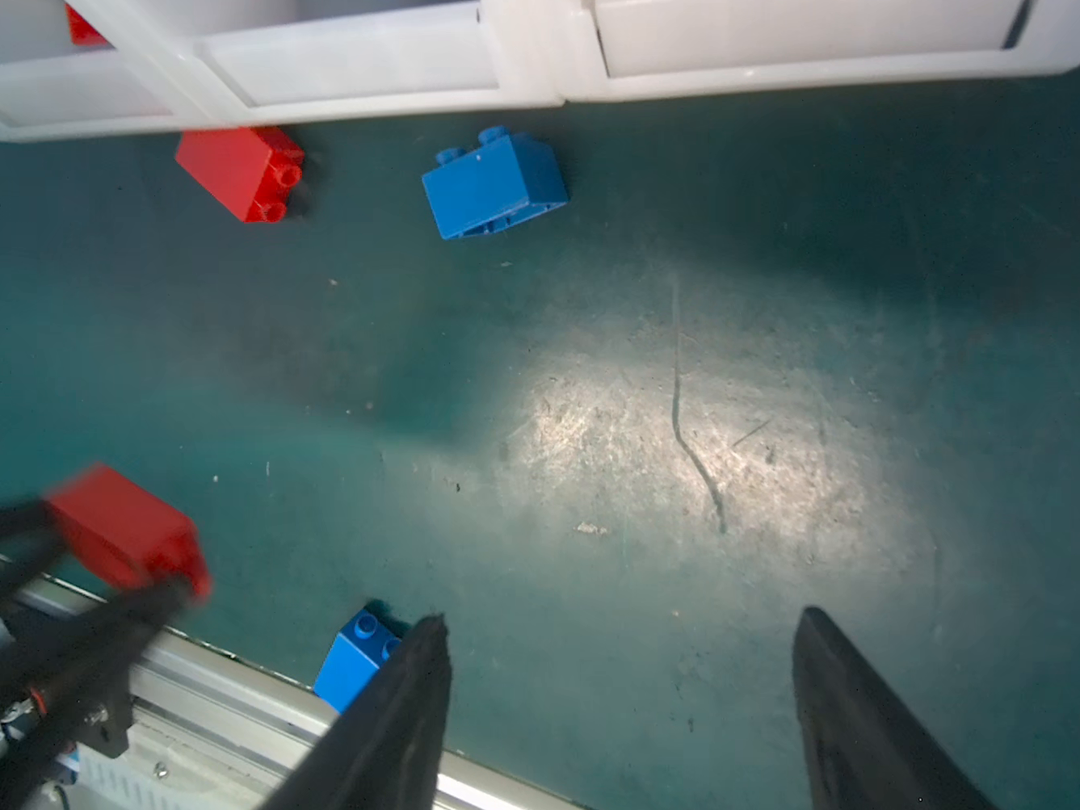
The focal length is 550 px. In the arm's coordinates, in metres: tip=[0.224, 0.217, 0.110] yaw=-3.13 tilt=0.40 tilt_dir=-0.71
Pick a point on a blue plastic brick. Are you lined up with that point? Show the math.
Blue plastic brick: at (366, 644)
Where the gripper would land: (690, 437)
Error right in the picture ≈ -0.138 m
Error up in the picture ≈ -0.102 m
Picture right, in the arm's axes = (cos(yaw), sin(yaw)) = (cos(-3.13), sin(-3.13)) = (-1.000, -0.012)
Picture up, in the arm's axes = (-sin(yaw), cos(yaw)) = (0.012, -1.000)
Move = error right × picture right + error up × picture up = -0.138 × (-1.000, -0.012) + (-0.102) × (0.012, -1.000) = (0.137, 0.104) m
Goal = tip + move = (0.224, 0.217) + (0.137, 0.104) = (0.361, 0.321) m
Distance to move = √(0.137² + 0.104²) = 0.172 m
Lined up (within 0.02 m)? 0.172 ≥ 0.02, so no
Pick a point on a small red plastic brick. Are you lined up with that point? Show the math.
Small red plastic brick: at (242, 163)
Where the gripper would land: (690, 437)
Error right in the picture ≈ -0.169 m
Error up in the picture ≈ 0.089 m
Picture right, in the arm's axes = (cos(yaw), sin(yaw)) = (cos(-3.13), sin(-3.13)) = (-1.000, -0.012)
Picture up, in the arm's axes = (-sin(yaw), cos(yaw)) = (0.012, -1.000)
Move = error right × picture right + error up × picture up = -0.169 × (-1.000, -0.012) + 0.089 × (0.012, -1.000) = (0.170, -0.087) m
Goal = tip + move = (0.224, 0.217) + (0.170, -0.087) = (0.394, 0.130) m
Distance to move = √(0.170² + (-0.087)²) = 0.191 m
Lined up (within 0.02 m)? 0.191 ≥ 0.02, so no
